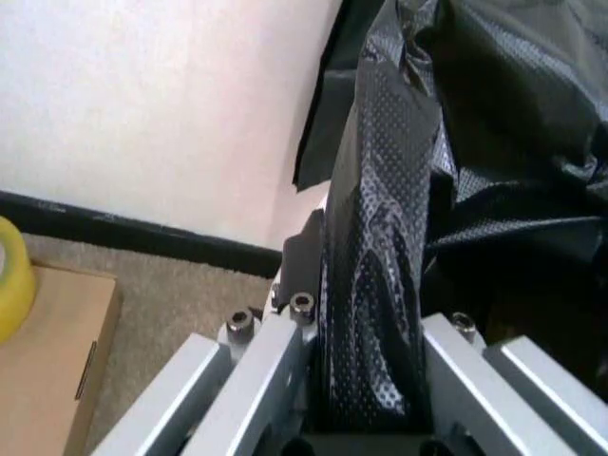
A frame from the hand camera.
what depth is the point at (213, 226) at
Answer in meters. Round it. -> Around 0.48 m
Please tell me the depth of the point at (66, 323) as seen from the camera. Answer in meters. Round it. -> Around 0.34 m
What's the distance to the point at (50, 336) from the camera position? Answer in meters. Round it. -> Around 0.33 m
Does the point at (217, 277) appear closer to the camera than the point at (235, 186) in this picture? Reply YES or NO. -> NO
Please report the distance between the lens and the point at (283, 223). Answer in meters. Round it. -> Around 0.49 m
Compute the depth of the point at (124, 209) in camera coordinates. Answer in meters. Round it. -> Around 0.44 m
